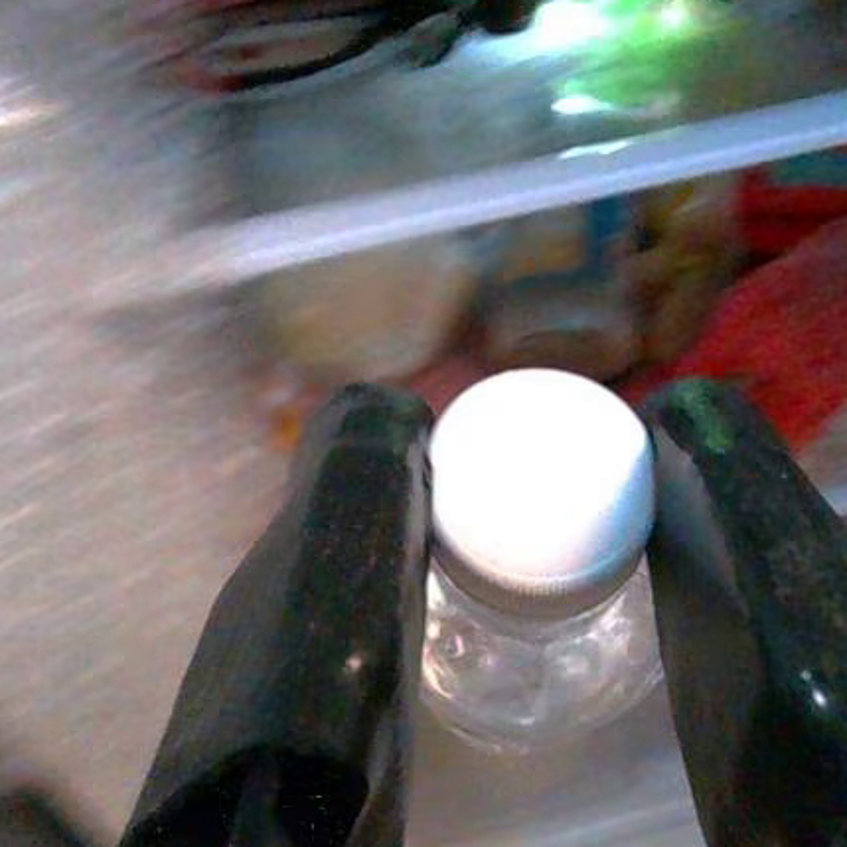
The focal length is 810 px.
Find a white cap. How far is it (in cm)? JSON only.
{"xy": [543, 506], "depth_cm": 8.3}
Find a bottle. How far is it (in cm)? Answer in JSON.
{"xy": [539, 638], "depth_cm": 9.8}
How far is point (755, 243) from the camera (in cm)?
43.1
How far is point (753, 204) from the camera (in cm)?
42.4
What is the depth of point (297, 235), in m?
0.294
